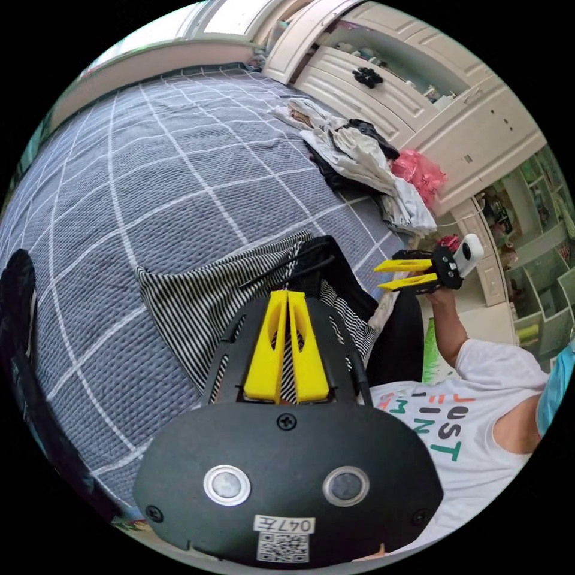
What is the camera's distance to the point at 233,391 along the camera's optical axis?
0.198ft

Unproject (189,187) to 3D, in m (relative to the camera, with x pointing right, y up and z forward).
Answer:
(-0.210, 0.222, 0.277)

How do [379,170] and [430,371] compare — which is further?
[430,371]

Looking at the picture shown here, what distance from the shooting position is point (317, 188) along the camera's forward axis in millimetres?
437

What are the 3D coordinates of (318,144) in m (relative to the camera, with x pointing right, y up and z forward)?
(0.097, 0.497, 0.430)

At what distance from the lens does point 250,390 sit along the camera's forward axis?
0.203ft

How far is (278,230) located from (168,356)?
1.000 ft

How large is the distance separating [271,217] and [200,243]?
164 millimetres

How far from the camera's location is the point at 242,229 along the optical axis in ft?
0.998

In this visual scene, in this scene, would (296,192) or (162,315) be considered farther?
(296,192)

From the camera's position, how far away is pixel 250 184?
0.345m

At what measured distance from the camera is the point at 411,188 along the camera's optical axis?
566mm

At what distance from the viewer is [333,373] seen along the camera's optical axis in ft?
0.226

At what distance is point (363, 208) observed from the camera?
518mm

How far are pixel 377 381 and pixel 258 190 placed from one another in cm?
63.0

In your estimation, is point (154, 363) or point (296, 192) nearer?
point (154, 363)

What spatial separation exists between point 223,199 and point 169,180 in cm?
14.0

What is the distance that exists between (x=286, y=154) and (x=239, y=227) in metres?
0.354

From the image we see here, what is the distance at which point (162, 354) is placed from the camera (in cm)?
18.4

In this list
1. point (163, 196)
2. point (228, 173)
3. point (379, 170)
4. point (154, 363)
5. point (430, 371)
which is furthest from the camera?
point (430, 371)

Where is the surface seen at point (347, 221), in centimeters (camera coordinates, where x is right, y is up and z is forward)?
(16.8, 20.8, 45.0)

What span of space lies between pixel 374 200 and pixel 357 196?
11.6 centimetres

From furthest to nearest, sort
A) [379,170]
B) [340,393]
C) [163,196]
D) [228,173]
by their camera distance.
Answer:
[379,170] > [228,173] > [163,196] > [340,393]
